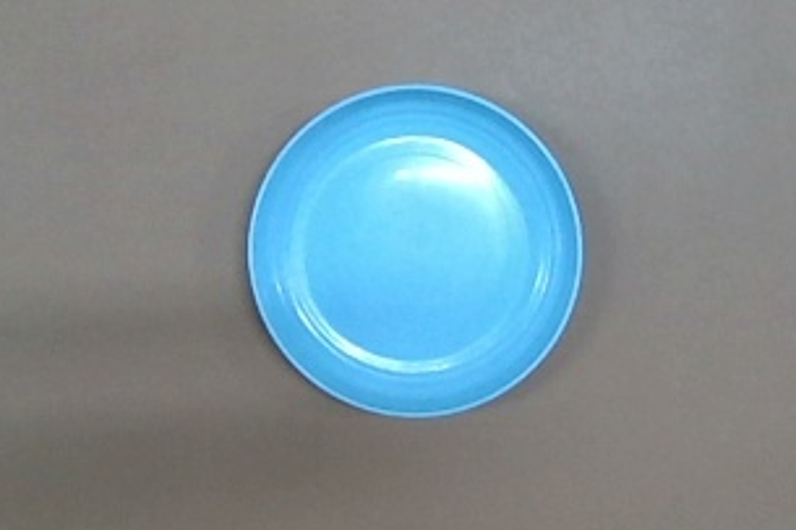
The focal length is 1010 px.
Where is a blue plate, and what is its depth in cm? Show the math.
Location: (413, 231)
Endpoints: (249, 251), (580, 251)
Span in the image = 580 - 249 = 331 px
Real span ≈ 19.6 cm
Depth = focal length * real span / span in the image = 1010 * 19.6 / 331 = 59.8 cm
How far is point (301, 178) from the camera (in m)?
0.607
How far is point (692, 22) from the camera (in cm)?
61.4
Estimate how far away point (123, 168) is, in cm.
61.7
